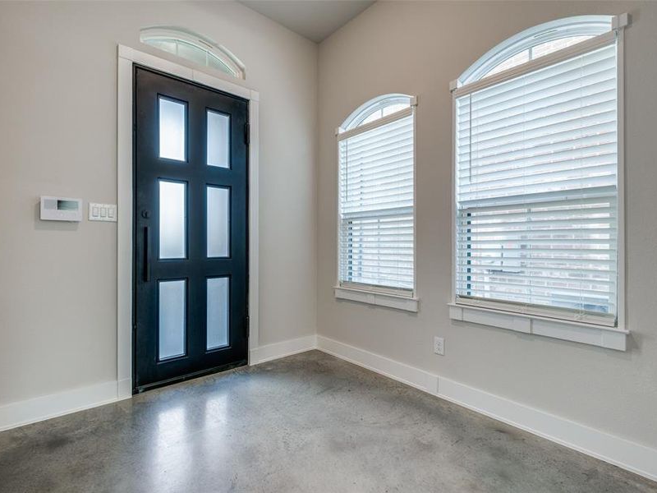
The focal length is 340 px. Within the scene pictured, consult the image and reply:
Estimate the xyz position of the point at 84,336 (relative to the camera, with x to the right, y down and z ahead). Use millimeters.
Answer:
(-1641, 605, 2223)

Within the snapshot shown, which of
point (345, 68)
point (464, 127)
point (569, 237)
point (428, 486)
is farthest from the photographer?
point (345, 68)

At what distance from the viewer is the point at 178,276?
2.62 m

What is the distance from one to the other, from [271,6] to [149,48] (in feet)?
3.98

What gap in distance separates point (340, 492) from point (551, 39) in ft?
8.89

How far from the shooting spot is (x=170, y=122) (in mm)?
2584

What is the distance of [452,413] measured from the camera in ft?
7.50

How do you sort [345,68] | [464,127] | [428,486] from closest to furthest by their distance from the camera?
[428,486], [464,127], [345,68]

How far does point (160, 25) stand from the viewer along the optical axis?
2529mm

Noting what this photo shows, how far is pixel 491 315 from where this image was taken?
7.44 feet

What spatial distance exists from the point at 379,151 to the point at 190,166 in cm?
160

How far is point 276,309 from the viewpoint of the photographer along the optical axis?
3.31 metres

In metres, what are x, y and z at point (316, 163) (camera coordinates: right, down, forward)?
(-0.14, -0.88, 3.64)

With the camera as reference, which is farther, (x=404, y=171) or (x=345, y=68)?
(x=345, y=68)

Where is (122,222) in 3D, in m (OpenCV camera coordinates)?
(-1.46, -0.17, 2.35)

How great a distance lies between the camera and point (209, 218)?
9.26ft

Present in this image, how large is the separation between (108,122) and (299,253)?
195cm

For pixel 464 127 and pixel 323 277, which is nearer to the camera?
pixel 464 127

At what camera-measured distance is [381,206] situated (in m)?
3.02

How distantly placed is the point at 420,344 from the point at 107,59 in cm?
307

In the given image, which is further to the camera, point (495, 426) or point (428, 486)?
point (495, 426)

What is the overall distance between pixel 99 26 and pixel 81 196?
1180 mm

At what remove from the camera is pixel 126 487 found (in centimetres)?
151
